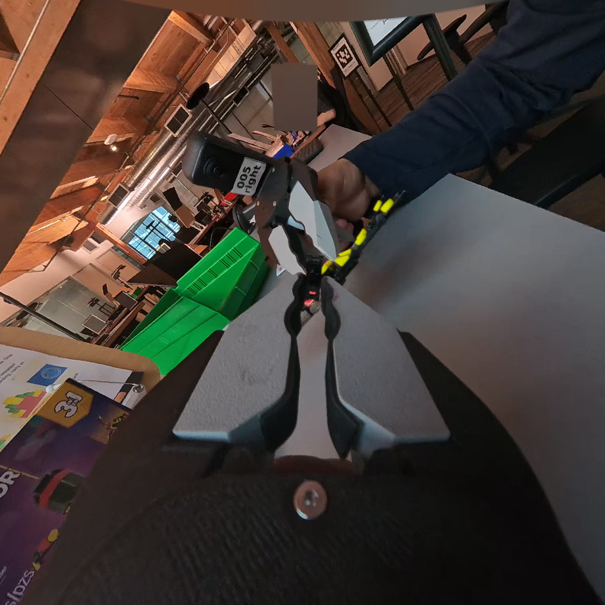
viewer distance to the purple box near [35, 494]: 199 millimeters.
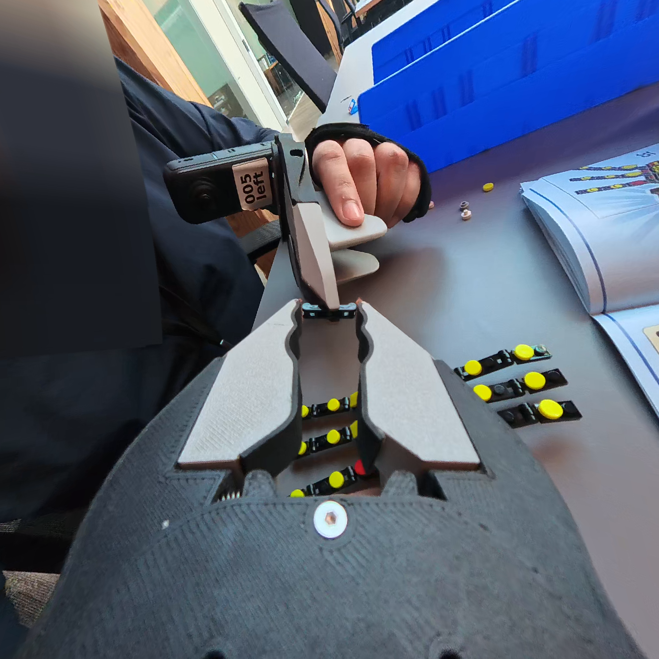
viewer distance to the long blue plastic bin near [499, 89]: 246 millimeters.
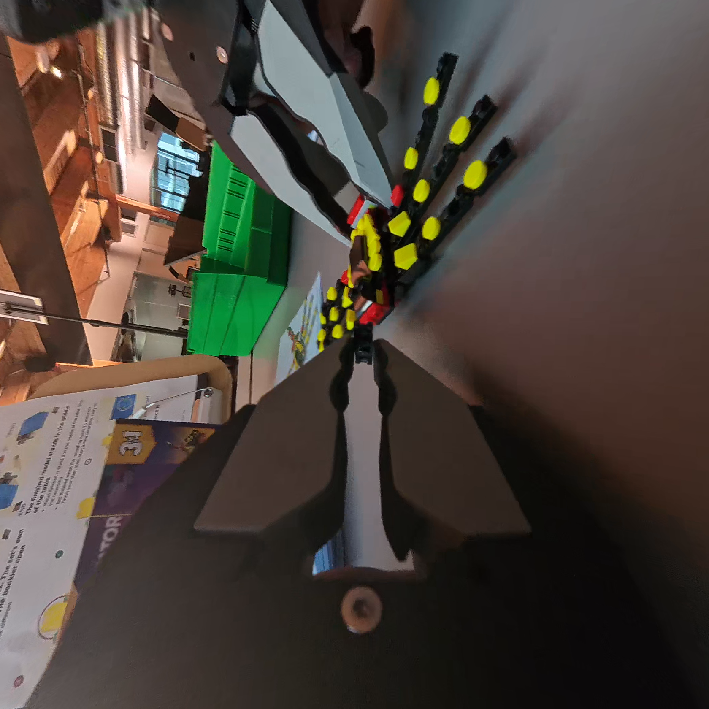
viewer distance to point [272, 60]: 170 millimeters.
